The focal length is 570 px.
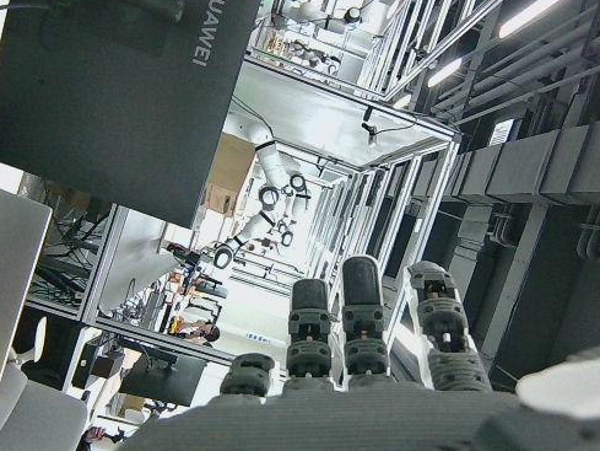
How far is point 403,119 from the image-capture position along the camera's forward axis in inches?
91.49

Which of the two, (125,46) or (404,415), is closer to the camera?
(404,415)

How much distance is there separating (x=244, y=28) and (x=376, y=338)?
0.62m

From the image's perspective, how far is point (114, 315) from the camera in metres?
2.61

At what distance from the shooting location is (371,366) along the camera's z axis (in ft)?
0.68

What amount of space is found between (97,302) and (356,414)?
87.56 inches

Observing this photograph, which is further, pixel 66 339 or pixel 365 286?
pixel 66 339

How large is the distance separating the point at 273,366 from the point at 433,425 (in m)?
0.10

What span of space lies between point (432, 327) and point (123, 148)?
66.7 centimetres

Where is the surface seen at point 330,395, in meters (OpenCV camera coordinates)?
(0.007, 0.039, 0.129)

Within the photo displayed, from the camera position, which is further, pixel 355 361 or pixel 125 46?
pixel 125 46

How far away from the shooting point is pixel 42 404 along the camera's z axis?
2039mm

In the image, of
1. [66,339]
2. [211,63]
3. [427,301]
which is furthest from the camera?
[66,339]

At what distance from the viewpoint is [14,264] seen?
0.87 meters

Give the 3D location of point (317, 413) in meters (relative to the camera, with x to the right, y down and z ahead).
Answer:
(0.004, 0.039, 0.118)

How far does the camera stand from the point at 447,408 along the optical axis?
0.12 meters

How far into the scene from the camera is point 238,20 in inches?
29.62

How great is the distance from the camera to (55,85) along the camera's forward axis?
0.79 m

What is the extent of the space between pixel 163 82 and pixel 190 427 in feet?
2.33

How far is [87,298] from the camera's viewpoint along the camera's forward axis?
2174 mm

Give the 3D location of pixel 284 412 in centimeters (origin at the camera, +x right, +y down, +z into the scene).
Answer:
(-0.3, 3.9, 11.7)

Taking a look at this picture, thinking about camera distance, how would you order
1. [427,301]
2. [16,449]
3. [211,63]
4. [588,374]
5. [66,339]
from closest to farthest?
1. [588,374]
2. [427,301]
3. [211,63]
4. [16,449]
5. [66,339]

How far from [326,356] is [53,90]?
706 millimetres
